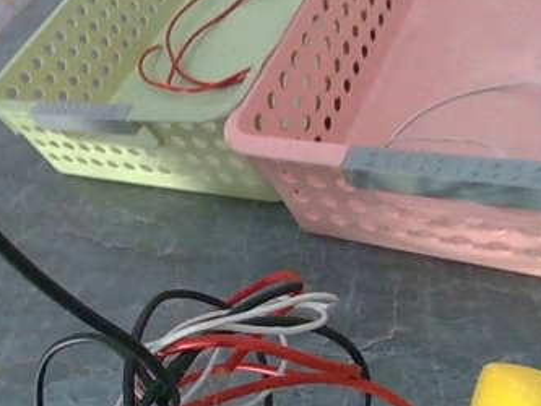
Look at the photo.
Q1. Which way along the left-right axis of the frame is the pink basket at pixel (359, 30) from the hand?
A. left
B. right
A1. B.

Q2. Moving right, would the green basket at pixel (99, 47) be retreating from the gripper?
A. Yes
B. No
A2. B.

